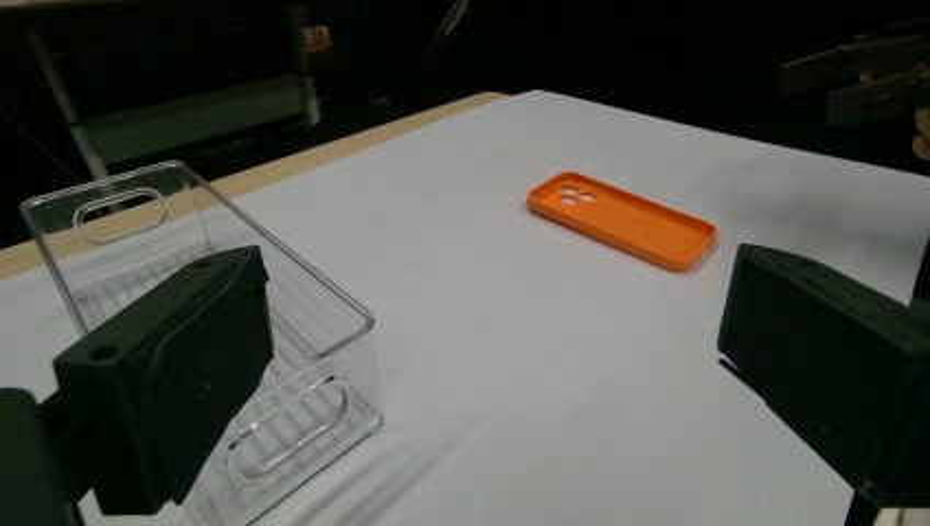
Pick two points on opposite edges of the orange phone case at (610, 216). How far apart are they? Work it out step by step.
Physical span ≈ 15.9 cm
Endpoints: (535, 188), (708, 253)
Span in pixels = sqrt((708 - 535)^2 + (253 - 188)^2) = 185 px
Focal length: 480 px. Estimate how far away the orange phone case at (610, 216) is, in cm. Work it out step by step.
Depth = focal length * physical span / span in pixels = 480 * 15.9 / 185 = 41.3 cm
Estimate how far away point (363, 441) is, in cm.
24.6
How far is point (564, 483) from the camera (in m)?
0.228
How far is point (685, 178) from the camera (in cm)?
49.6
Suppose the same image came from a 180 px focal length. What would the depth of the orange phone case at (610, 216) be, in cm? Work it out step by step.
Depth = focal length * physical span / span in pixels = 180 * 15.9 / 185 = 15.5 cm
